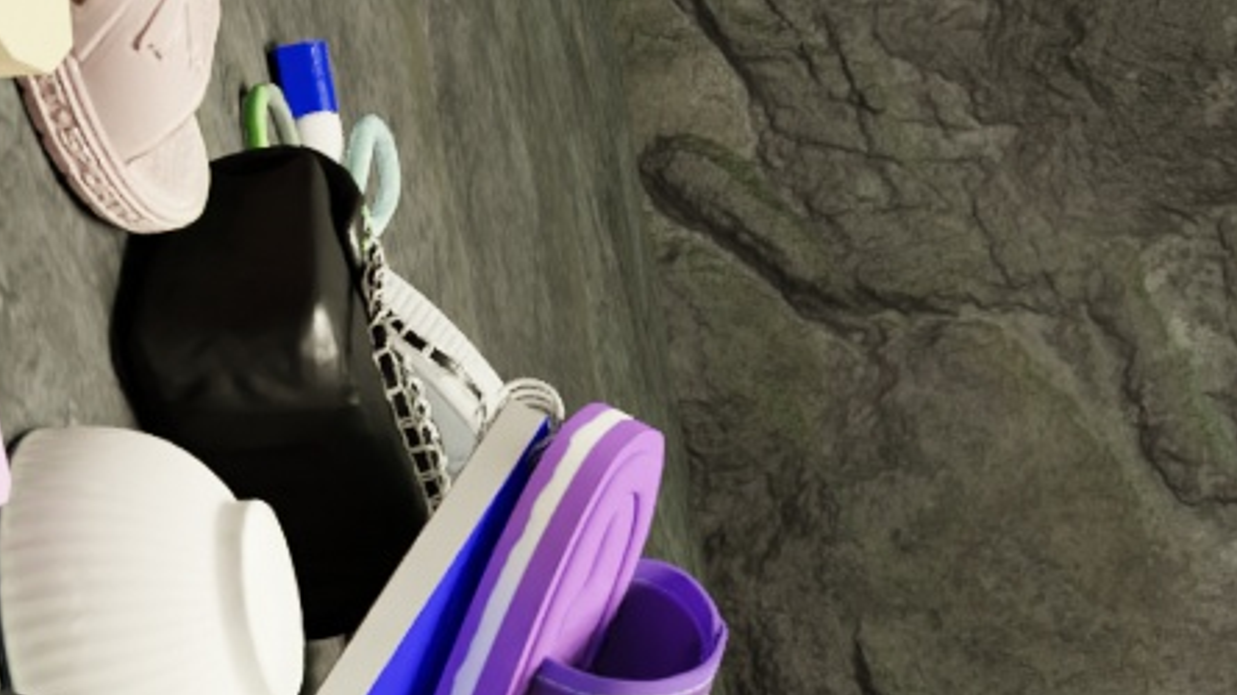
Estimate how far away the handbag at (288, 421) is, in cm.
87.9
